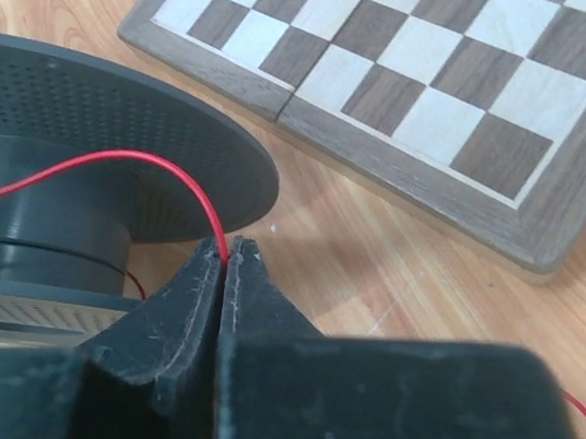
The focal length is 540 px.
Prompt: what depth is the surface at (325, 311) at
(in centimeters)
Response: Relative to the camera, the surface at (325, 311) sits at a depth of 26.8 centimeters.

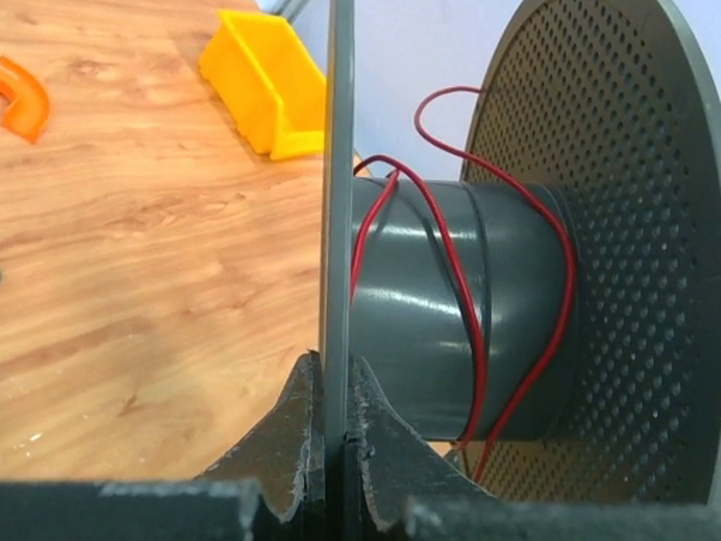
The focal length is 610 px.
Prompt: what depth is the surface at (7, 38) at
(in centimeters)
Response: Relative to the camera, the surface at (7, 38) sits at a depth of 58.9 centimeters.

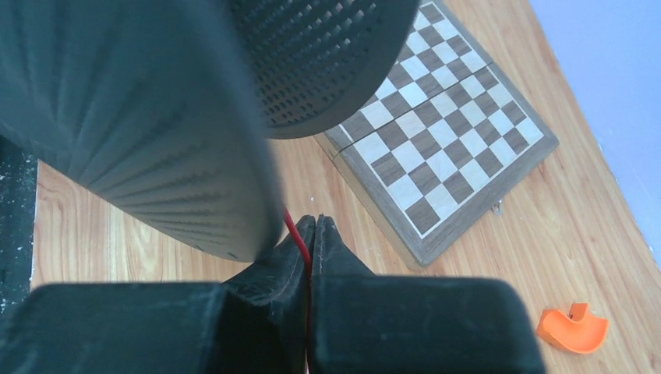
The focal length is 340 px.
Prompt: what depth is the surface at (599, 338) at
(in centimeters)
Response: Relative to the camera, the surface at (599, 338) sits at a depth of 36.5 centimeters.

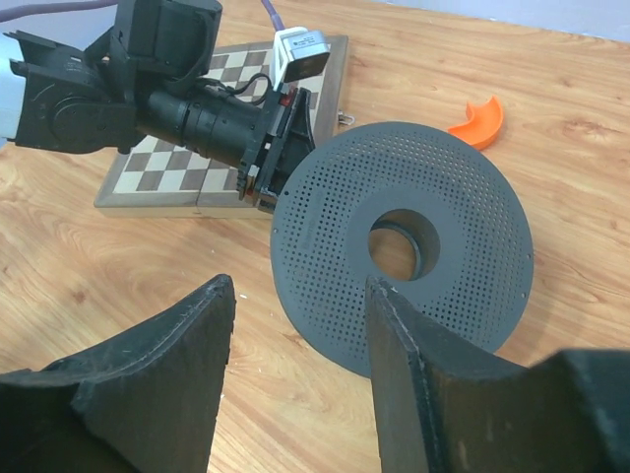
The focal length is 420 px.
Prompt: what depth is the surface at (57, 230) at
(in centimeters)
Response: Relative to the camera, the surface at (57, 230) sits at a depth of 53.7 centimeters.

